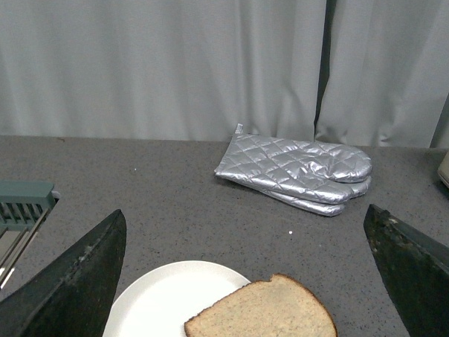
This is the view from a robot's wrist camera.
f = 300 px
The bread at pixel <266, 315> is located 25 cm from the end effector's fingertips.
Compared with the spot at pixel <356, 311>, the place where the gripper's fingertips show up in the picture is higher.
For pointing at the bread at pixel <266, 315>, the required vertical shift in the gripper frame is down.
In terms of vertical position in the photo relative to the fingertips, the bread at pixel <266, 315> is further down.
